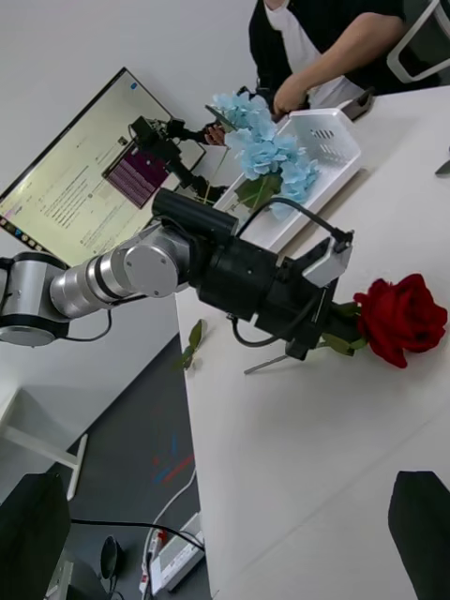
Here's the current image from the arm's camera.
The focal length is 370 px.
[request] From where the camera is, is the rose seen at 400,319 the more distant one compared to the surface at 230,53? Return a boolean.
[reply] False
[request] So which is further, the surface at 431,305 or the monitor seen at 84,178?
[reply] The monitor seen at 84,178
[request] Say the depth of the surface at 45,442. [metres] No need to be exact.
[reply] Approximately 2.87 m
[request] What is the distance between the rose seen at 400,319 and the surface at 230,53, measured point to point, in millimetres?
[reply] Approximately 2447 mm
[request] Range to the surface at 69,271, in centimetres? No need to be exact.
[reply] Approximately 48 cm
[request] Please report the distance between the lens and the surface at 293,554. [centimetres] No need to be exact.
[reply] Approximately 36 cm
